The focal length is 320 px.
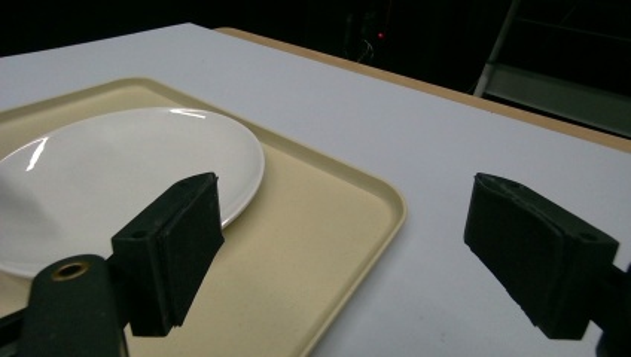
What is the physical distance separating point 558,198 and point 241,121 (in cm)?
33.6

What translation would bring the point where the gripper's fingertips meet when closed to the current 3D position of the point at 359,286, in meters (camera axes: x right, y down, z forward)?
(0.021, 0.067, 0.107)

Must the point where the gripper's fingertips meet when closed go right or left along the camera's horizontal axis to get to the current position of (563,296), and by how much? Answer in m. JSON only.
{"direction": "right", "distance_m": 0.046}

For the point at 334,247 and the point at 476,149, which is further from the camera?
the point at 476,149

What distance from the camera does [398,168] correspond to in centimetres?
33.6

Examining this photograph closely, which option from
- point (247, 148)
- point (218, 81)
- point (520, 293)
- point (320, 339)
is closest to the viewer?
point (520, 293)

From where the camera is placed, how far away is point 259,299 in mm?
214

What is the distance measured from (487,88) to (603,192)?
1.409 meters

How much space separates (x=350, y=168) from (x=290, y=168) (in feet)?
0.193

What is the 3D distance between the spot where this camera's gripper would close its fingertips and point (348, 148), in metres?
0.251

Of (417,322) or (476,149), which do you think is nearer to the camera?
(417,322)

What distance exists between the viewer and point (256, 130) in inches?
13.90

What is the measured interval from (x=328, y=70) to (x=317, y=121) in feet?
0.542

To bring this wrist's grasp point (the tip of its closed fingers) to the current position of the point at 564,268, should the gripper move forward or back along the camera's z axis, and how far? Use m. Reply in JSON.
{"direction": "back", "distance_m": 0.042}

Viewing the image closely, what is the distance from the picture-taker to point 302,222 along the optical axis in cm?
26.7

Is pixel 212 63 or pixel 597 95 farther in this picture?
pixel 597 95

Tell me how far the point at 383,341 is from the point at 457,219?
0.137m

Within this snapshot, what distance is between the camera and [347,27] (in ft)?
5.420

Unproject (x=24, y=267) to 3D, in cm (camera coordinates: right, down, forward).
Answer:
(-18.9, 5.8, 20.9)

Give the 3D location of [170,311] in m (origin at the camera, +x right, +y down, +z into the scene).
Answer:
(-0.032, 0.029, 0.071)

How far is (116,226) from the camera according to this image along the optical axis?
251 millimetres

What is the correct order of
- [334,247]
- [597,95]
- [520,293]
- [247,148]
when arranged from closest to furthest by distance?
[520,293]
[334,247]
[247,148]
[597,95]

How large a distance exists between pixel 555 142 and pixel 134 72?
581mm

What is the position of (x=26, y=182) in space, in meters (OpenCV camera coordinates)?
(-0.251, 0.004, 0.279)

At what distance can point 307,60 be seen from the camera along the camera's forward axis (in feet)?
1.812

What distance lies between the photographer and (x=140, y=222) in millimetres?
69

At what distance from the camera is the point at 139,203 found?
27.0 cm
